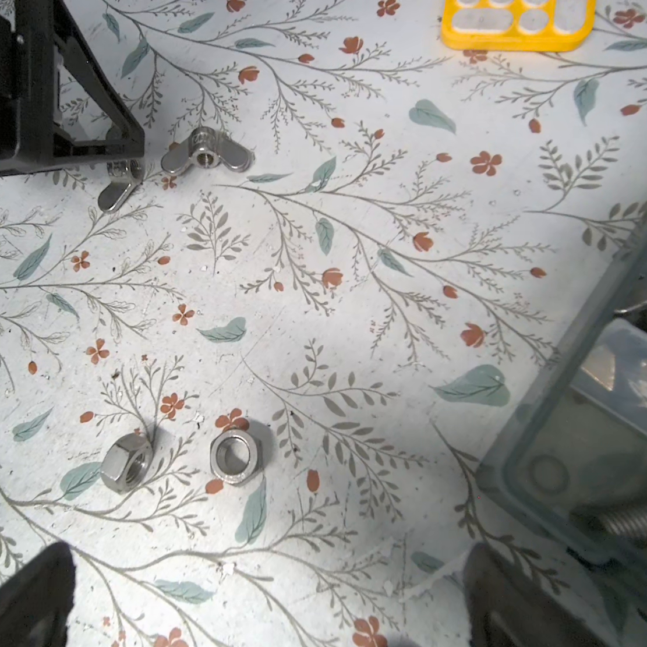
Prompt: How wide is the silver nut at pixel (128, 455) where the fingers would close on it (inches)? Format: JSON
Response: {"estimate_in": 0.8}

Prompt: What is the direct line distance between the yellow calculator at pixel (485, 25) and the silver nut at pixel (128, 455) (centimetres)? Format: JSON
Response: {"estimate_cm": 31.6}

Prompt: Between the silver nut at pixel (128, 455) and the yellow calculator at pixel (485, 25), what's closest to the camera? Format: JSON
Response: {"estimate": "silver nut"}

